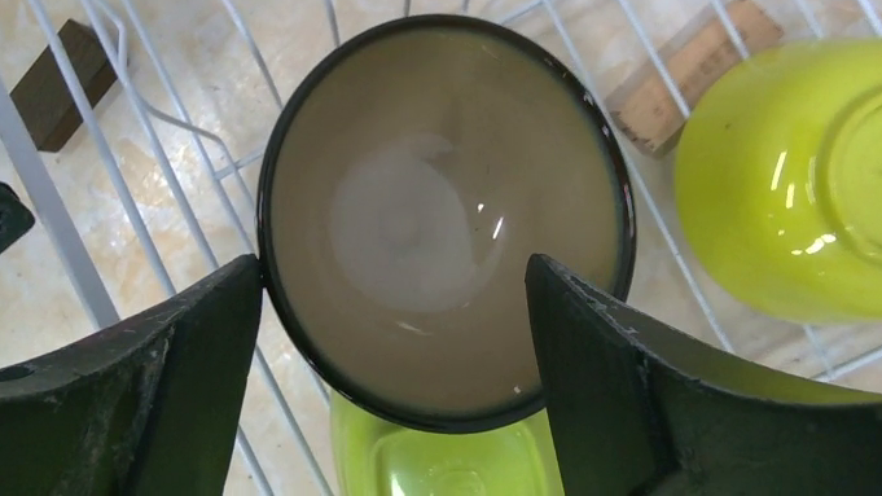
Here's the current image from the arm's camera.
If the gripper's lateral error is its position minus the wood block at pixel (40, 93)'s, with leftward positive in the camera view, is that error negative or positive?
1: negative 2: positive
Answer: 1
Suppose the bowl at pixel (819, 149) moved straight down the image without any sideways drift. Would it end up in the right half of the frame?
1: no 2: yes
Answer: 2
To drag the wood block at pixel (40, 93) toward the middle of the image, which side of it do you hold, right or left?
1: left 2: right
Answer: 2
